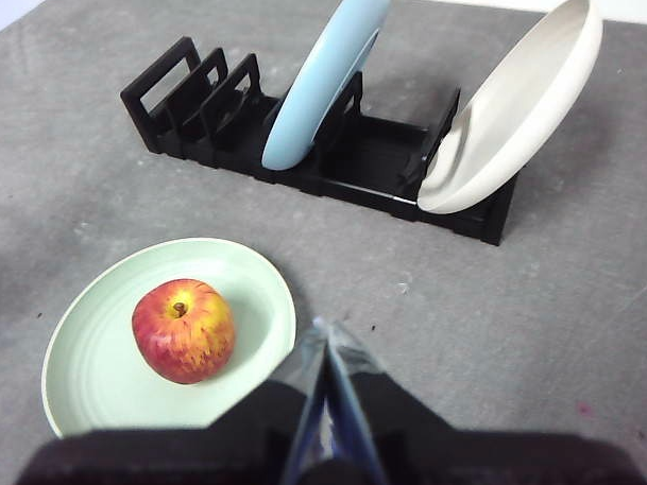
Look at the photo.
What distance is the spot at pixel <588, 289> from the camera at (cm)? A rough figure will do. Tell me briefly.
39 centimetres.

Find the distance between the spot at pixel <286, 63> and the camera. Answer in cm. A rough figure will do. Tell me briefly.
Roughly 64 centimetres from the viewpoint.

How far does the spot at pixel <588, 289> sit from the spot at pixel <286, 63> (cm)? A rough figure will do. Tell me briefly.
They're about 46 centimetres apart.

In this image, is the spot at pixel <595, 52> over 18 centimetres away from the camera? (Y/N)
Y.

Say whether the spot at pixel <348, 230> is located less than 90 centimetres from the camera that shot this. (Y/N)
Y.

